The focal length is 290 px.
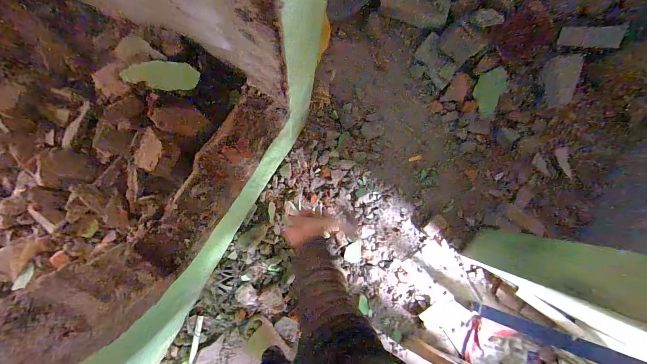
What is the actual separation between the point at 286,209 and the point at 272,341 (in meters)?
0.566

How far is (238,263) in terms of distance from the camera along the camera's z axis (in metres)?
1.180

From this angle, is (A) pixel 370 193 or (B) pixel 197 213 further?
(A) pixel 370 193

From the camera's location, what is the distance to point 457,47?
4.184 feet

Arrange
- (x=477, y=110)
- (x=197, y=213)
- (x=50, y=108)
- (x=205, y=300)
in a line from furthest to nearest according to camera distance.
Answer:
1. (x=477, y=110)
2. (x=205, y=300)
3. (x=50, y=108)
4. (x=197, y=213)

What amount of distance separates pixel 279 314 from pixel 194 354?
38.0 centimetres

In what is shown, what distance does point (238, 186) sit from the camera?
0.707 meters

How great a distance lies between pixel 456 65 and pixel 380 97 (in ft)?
1.203

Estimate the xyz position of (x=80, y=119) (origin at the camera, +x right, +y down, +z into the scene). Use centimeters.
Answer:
(-79.5, -20.6, 95.1)

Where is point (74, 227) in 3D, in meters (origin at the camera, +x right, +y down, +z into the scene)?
(-0.844, 0.153, 0.985)

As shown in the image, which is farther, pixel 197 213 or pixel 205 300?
pixel 205 300

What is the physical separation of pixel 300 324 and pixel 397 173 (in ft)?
2.565

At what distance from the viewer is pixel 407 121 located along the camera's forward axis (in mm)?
1325

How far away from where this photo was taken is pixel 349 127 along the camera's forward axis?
4.216ft

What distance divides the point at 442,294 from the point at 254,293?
85.6 centimetres

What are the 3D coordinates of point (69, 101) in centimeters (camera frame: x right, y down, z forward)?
(-82.1, -26.1, 93.9)

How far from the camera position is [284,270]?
120.0 centimetres

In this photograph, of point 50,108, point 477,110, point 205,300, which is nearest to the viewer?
point 50,108

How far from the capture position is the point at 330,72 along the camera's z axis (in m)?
1.258

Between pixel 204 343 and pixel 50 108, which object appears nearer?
pixel 50 108

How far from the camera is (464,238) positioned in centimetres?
129.9

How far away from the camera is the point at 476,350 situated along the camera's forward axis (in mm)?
1365

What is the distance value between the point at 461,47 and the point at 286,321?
4.579ft
